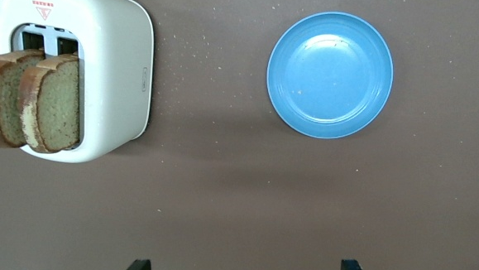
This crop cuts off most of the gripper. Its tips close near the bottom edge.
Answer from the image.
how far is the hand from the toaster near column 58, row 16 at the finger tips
Approximately 36.9 cm.
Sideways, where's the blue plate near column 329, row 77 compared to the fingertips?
Estimate: 11.1 cm to the right.
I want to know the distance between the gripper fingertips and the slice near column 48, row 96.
Looks like 30.5 cm.
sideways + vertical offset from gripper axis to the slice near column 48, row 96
Move the gripper 22.4 cm to the left and 9.8 cm up.
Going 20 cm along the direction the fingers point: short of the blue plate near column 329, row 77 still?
yes
